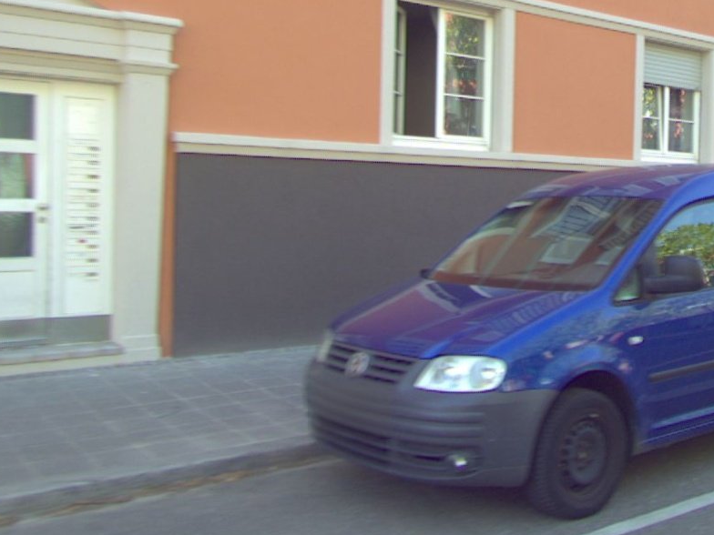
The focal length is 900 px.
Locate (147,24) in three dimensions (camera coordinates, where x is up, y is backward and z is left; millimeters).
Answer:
(1894, -7497, 1647)

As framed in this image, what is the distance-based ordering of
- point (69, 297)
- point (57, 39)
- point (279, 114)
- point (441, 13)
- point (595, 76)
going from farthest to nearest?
point (595, 76), point (441, 13), point (279, 114), point (69, 297), point (57, 39)

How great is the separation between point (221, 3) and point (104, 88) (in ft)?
3.94

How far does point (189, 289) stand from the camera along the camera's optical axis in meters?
7.97

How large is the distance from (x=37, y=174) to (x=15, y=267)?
722mm

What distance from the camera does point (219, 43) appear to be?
796cm

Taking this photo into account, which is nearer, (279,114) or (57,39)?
(57,39)

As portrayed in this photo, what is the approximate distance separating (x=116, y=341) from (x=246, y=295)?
1.11m

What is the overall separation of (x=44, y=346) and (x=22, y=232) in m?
0.87

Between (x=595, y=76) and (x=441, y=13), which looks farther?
(x=595, y=76)

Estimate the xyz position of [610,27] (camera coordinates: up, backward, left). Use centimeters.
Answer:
(277, -1042, -305)

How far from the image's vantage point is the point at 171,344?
26.2 ft

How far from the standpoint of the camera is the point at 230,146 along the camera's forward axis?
8.04 m

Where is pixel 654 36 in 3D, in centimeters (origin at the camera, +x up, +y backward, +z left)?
(285, -1107, -382)

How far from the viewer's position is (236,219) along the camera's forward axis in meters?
8.11

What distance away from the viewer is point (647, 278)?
4.72m

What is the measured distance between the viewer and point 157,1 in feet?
25.2

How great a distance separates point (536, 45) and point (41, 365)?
19.3ft

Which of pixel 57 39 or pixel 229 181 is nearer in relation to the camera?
pixel 57 39

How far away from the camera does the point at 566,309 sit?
14.4 ft

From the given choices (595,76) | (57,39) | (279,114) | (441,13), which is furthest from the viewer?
(595,76)

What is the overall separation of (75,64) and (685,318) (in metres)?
5.10

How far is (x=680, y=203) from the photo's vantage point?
16.6 feet
